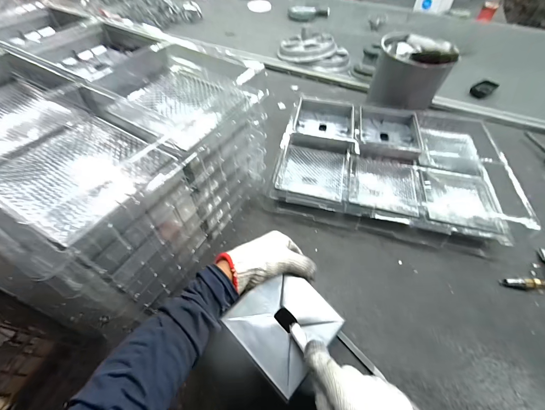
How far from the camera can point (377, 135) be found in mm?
611

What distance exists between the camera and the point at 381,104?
26.96 inches

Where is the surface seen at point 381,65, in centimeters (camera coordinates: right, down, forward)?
(28.1, -35.7, 65.6)

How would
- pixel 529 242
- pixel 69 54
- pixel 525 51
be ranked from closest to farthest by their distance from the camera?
pixel 69 54, pixel 529 242, pixel 525 51

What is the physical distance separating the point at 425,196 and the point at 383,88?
1.077 ft

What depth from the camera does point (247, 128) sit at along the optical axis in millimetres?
392

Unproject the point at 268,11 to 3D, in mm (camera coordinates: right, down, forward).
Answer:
(-22, -966, 1276)

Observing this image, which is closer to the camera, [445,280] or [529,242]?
[445,280]

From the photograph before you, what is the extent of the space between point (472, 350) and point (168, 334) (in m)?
0.438

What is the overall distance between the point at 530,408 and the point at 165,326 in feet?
1.620

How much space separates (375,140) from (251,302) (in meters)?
0.471

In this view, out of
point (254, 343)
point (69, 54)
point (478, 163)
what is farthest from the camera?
point (478, 163)

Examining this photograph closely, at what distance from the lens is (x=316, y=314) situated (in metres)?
0.356

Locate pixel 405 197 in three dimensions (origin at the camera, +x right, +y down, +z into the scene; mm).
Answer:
(270, -15, 519)

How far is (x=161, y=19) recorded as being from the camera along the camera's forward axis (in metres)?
1.058

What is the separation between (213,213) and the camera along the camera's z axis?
40.1cm

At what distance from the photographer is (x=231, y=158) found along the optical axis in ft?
1.260

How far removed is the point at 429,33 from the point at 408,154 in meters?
1.035

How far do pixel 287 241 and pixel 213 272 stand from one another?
127mm

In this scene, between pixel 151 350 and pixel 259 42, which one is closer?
pixel 151 350

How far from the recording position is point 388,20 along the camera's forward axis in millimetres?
1197

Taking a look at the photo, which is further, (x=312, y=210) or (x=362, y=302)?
(x=312, y=210)

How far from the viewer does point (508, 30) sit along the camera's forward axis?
1.135 meters
